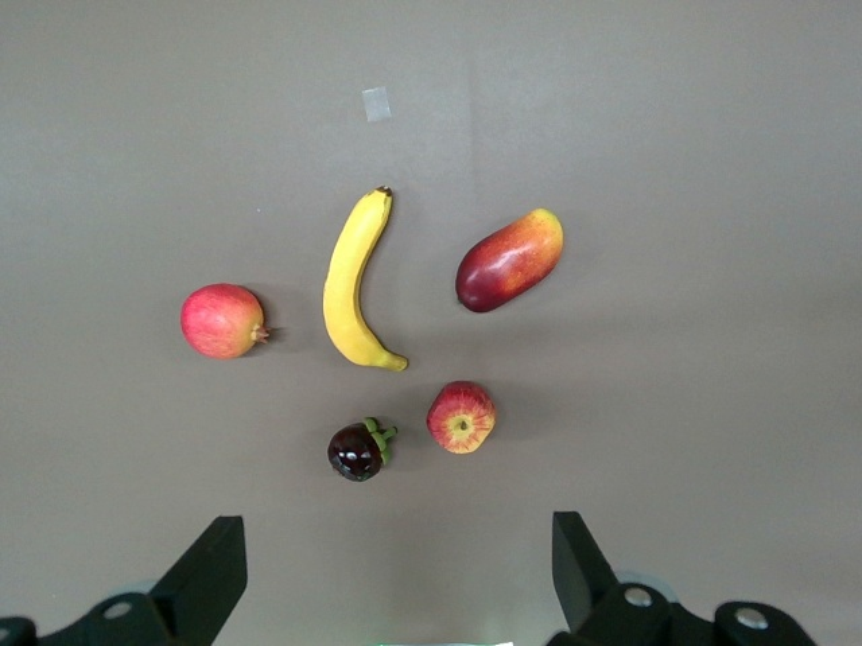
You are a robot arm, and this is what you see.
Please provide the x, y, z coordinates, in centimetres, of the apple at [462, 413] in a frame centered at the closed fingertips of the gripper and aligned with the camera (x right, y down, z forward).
(3.8, 2.3, 35.8)
